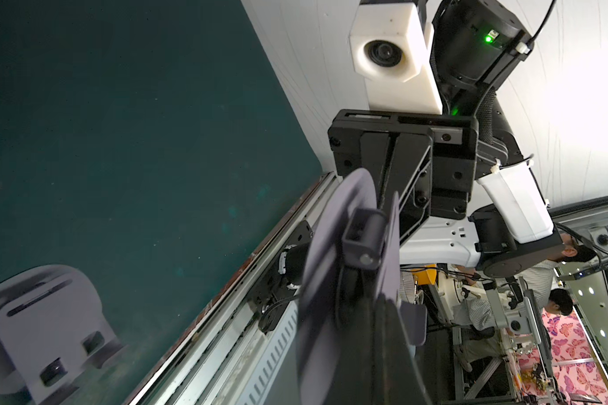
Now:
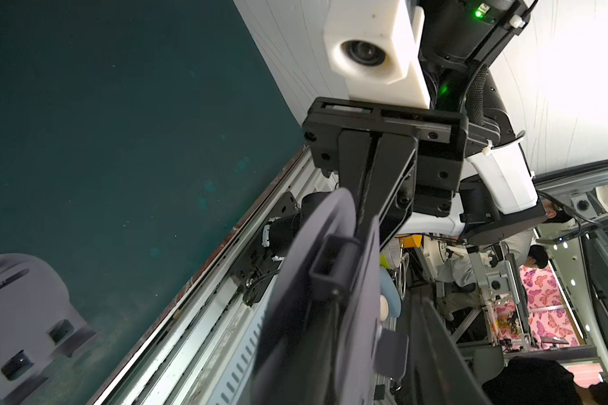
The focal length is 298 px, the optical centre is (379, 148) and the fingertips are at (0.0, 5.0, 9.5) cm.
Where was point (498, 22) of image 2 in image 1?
[505, 48]
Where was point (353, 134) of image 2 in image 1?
[373, 136]
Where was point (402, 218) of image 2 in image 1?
[419, 218]
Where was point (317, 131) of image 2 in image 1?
[341, 136]
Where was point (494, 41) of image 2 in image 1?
[501, 66]
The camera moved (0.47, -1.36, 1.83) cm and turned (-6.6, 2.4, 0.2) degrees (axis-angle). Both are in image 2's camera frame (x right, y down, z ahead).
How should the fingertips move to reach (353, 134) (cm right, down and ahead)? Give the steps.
In image 1: (373, 136)
Lens distortion: small, but non-square pixels can throw off triangulation
Depth by eye ~ 17.4 cm
Right of the camera = (x - centre x) * depth / focal length = (353 - 379) * 17.4 / 298 = -1.5 cm
Down from the camera = (y - centre y) * depth / focal length = (134 - 148) * 17.4 / 298 = -0.8 cm
From the fingertips = (right, down, depth) - fingertips = (-1.5, -0.8, 17.4) - (0.0, 5.0, 9.5) = (-1.5, -5.8, 7.9) cm
Between the fingers? no
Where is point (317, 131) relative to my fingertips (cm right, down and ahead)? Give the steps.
In image 1: (341, 136)
Lens distortion: small, but non-square pixels can throw off triangulation
Depth by eye ~ 18.1 cm
Right of the camera = (x - centre x) * depth / focal length = (317 - 379) * 18.1 / 298 = -3.8 cm
Down from the camera = (y - centre y) * depth / focal length = (131 - 148) * 18.1 / 298 = -1.0 cm
From the fingertips = (right, down, depth) - fingertips = (-3.8, -1.0, 18.1) - (0.0, 5.0, 9.5) = (-3.8, -6.0, 8.6) cm
Between the fingers? no
